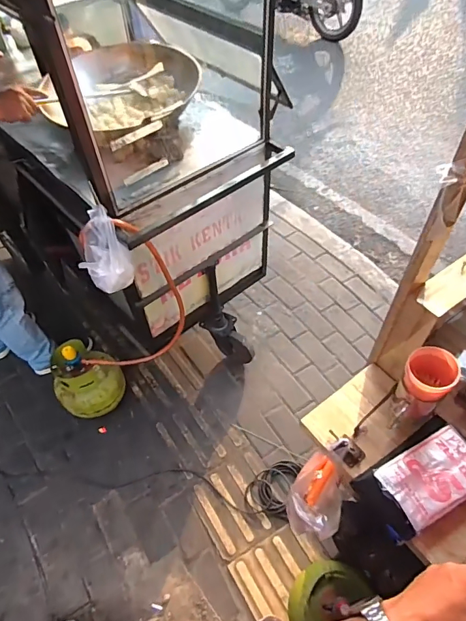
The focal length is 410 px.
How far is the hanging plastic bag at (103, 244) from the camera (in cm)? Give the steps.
Opposite edges: (88, 210), (128, 287)
Physical size ≈ 22.1 cm
Size in the image = √((128 − 88)² + (287 − 210)²) = 87 px
Distance = focal length × physical size / size in the image = 410 × 22.1 / 87 = 104.1 cm
